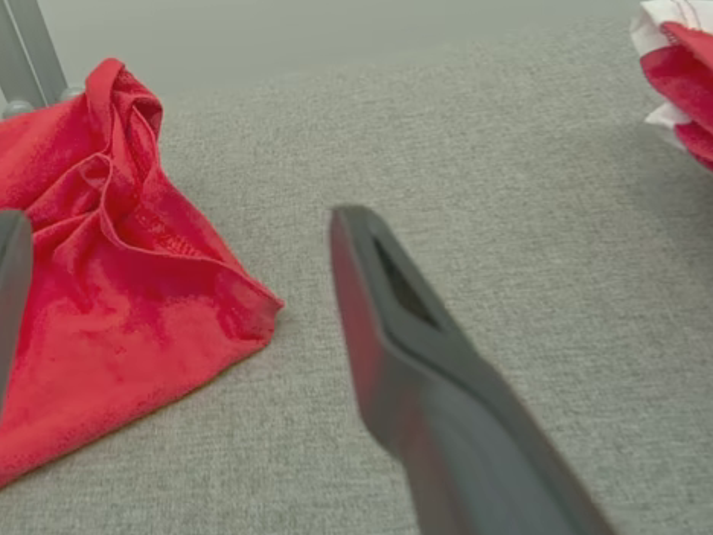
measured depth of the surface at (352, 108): 15 inches
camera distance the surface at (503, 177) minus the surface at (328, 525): 4 inches
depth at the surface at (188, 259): 10 inches
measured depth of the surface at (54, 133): 11 inches
